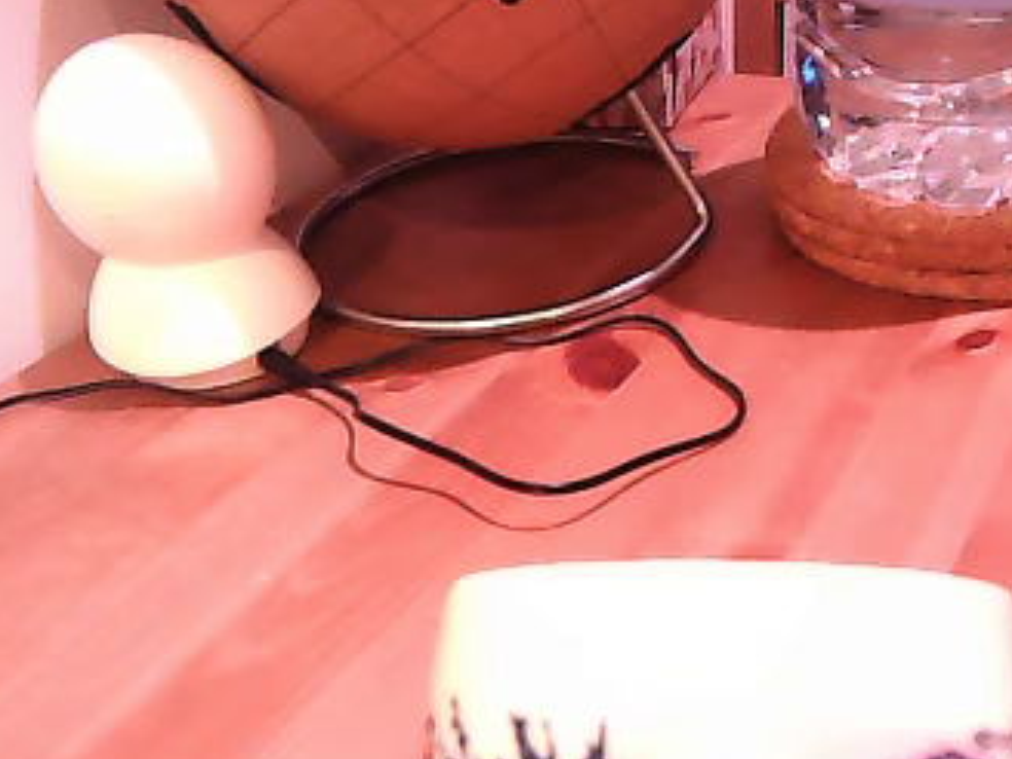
If the white lamp were slid straight up to the top edge of the photo, would it still be in the right half?
1: no
2: yes
1
If the gripper is at the image centre, which way, right or left, must it move in the image to reach the white lamp?
1: left
2: right
1
